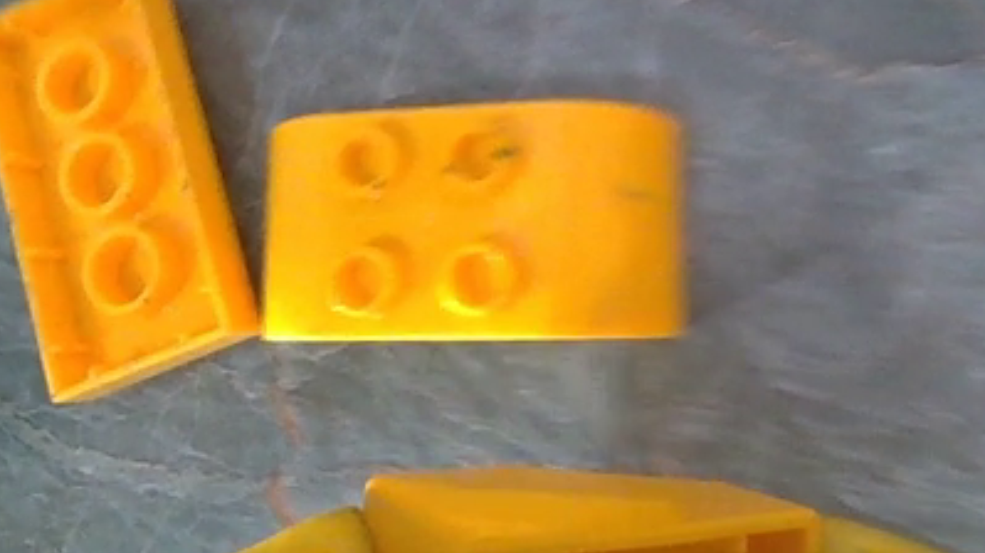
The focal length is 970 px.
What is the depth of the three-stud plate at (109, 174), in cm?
15.5
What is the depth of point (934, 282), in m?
0.134
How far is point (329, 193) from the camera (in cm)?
13.2
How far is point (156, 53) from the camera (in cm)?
15.0
